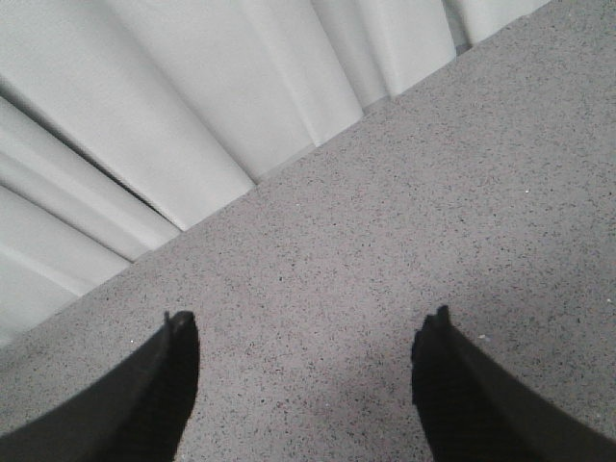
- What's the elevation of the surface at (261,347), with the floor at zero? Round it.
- Its height is 0.00 meters.
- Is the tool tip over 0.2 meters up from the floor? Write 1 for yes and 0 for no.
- 1.
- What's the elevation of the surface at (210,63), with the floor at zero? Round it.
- Its height is 0.15 meters.
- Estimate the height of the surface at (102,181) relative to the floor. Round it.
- Its height is 0.12 meters.
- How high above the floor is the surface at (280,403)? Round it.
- Its height is 0.00 meters.
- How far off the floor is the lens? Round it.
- The camera is at 0.41 meters.
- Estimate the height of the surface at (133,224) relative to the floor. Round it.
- It's 0.05 meters up.
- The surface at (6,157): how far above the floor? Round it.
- Its height is 0.19 meters.
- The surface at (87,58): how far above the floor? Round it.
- Its height is 0.23 meters.
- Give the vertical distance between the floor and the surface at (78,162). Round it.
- Its height is 0.16 meters.
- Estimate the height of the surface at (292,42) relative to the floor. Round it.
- Its height is 0.15 meters.
